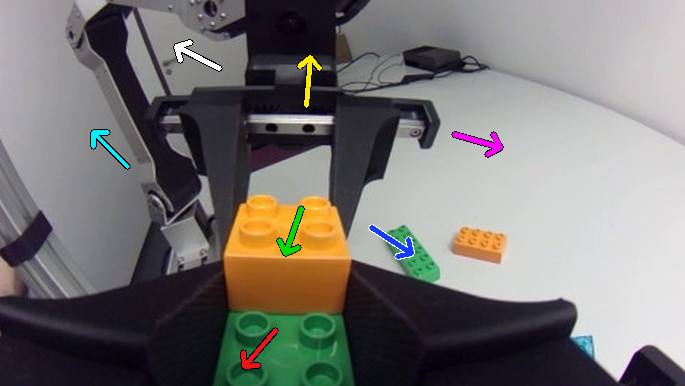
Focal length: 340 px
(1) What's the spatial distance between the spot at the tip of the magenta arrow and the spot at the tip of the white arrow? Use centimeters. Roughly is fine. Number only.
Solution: 270
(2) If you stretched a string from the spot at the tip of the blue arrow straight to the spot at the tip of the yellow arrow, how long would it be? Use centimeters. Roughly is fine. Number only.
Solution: 29
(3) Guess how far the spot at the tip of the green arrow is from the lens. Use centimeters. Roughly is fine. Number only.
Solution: 8
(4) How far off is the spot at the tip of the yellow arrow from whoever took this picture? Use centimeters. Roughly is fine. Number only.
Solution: 16
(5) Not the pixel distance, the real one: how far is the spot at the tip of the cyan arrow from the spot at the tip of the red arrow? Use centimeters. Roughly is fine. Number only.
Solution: 223
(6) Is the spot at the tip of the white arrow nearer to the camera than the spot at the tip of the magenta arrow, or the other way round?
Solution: spot at the tip of the magenta arrow
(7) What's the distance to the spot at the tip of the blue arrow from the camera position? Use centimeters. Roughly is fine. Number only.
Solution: 39
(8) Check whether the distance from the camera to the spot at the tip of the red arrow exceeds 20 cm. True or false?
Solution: false
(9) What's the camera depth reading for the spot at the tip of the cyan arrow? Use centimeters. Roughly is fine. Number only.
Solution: 164
